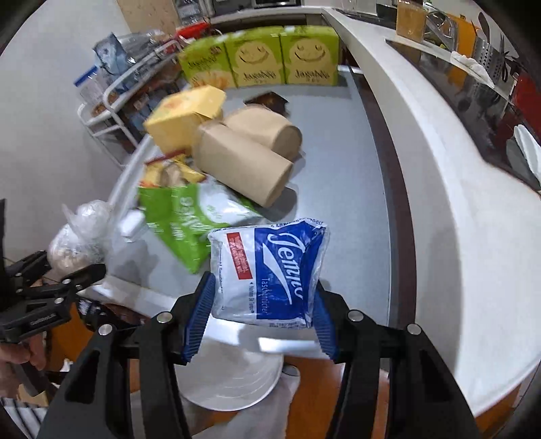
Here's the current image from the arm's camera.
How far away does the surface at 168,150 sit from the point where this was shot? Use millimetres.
Approx. 276 millimetres

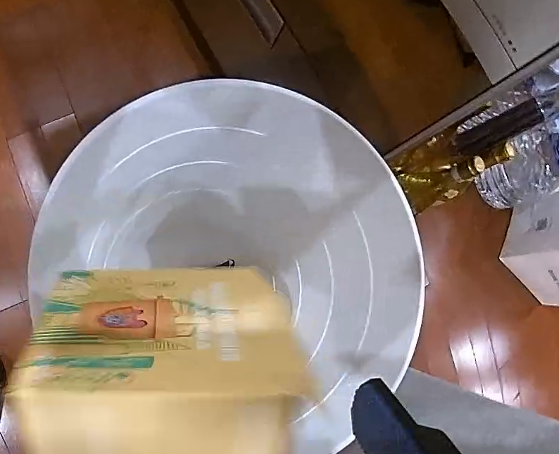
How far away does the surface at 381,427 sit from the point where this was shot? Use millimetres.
Approx. 96 millimetres

